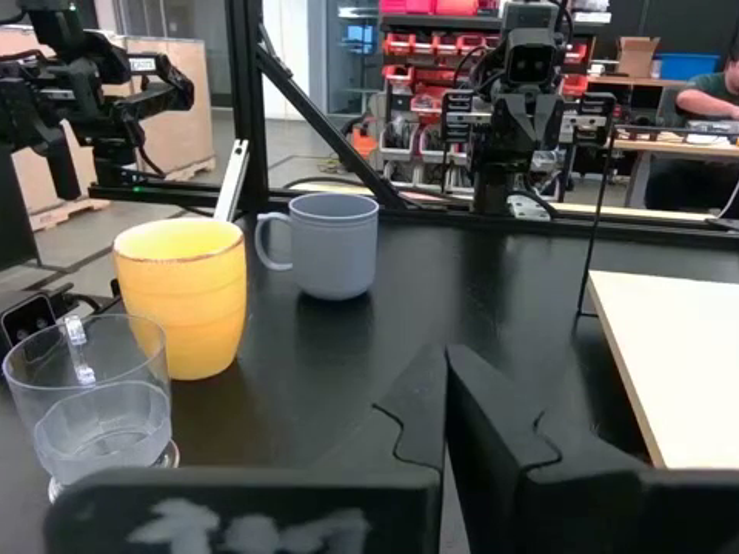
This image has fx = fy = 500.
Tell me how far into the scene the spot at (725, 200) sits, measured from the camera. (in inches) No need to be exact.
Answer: 85 in.
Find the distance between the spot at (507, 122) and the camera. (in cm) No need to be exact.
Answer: 54 cm.
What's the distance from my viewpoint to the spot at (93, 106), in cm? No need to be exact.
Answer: 65 cm.
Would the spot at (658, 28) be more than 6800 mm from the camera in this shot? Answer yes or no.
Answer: No.
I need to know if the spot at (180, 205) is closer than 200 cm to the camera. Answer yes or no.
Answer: Yes.
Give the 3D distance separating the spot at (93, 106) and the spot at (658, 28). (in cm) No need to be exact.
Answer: 396 cm.
